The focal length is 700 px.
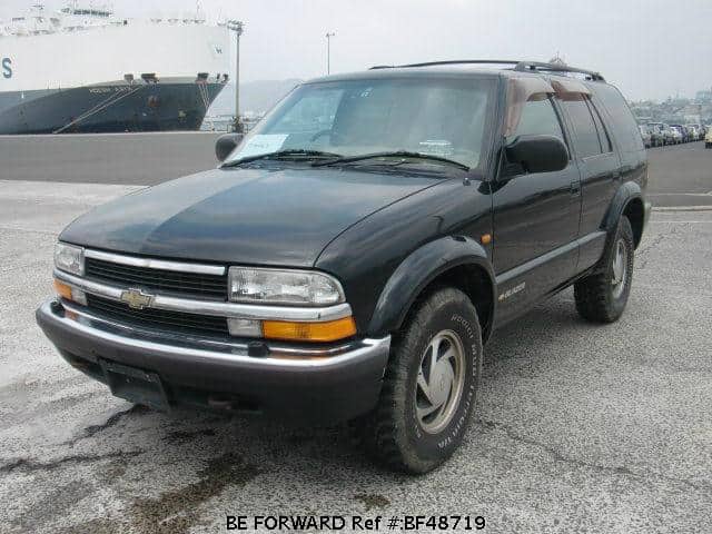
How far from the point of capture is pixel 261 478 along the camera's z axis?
3031 millimetres

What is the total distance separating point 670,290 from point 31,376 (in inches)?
207

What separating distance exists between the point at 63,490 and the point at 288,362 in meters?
1.25

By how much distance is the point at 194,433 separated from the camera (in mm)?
3502

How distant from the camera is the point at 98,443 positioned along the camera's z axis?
11.2ft

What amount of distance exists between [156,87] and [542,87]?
59129 mm

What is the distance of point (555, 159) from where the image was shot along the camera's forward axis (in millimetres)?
3510

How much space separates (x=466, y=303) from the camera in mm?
3146

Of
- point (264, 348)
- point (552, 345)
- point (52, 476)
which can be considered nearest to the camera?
point (264, 348)

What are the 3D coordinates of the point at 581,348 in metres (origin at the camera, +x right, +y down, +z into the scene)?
(1.54, 0.56, 4.80)

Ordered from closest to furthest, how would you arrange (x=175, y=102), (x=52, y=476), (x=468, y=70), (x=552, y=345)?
(x=52, y=476) < (x=468, y=70) < (x=552, y=345) < (x=175, y=102)

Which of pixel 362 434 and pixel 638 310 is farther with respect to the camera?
pixel 638 310

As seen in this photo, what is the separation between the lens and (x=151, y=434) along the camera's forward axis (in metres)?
3.49

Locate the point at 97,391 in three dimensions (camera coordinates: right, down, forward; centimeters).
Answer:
(-151, 73, 410)

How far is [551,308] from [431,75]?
2703mm

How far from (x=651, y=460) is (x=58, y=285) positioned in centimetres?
284

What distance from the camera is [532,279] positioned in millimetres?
3924

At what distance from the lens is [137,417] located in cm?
370

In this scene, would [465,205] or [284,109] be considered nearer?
[465,205]

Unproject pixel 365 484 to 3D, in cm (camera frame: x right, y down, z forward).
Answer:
(4, 93, 298)

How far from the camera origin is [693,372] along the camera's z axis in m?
4.30

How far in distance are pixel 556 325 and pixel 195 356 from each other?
11.5ft

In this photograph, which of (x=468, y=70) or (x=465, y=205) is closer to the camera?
(x=465, y=205)
